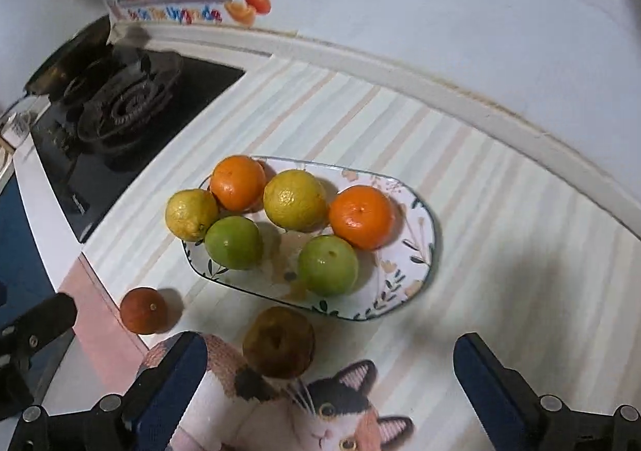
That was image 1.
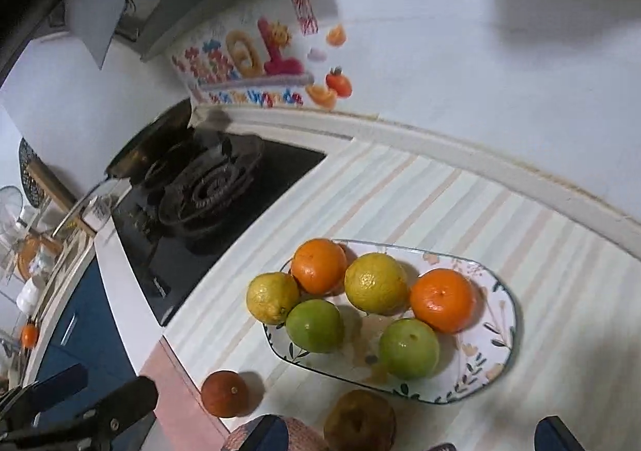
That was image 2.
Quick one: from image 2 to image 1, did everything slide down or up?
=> up
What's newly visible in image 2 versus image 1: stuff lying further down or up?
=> up
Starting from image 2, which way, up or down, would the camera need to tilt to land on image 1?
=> down
